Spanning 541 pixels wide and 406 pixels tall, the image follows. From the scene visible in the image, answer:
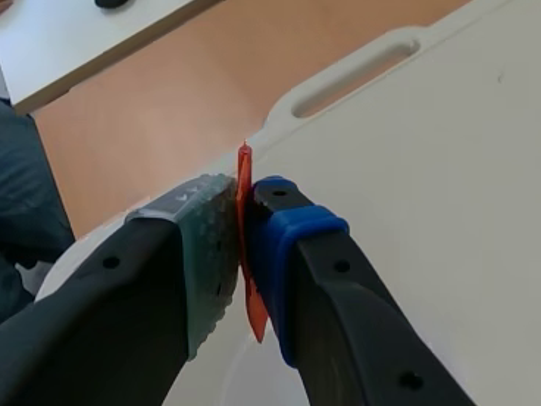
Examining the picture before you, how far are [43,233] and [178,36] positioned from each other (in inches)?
21.02

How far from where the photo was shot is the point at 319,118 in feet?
1.272

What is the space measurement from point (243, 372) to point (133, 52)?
0.666 meters

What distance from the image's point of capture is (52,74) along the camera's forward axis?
862mm

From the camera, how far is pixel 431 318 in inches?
11.66

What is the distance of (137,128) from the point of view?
2.484 feet

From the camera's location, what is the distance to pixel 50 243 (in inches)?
46.49

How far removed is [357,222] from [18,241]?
989mm

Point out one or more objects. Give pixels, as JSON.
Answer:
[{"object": "orange handle", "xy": [243, 183]}]

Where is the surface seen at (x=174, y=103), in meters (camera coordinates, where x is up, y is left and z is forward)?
(0.131, 0.126, 0.761)

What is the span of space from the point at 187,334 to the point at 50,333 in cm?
3.9

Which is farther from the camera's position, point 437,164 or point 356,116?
point 356,116

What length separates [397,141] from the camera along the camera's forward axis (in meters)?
0.359

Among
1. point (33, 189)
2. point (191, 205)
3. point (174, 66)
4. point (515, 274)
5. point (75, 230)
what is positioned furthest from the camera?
point (33, 189)

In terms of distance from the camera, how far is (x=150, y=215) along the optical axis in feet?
0.343

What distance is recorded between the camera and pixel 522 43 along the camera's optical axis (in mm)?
370

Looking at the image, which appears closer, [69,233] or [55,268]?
[55,268]

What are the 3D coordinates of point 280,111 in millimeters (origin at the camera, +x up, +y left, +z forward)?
(65, -7, 404)
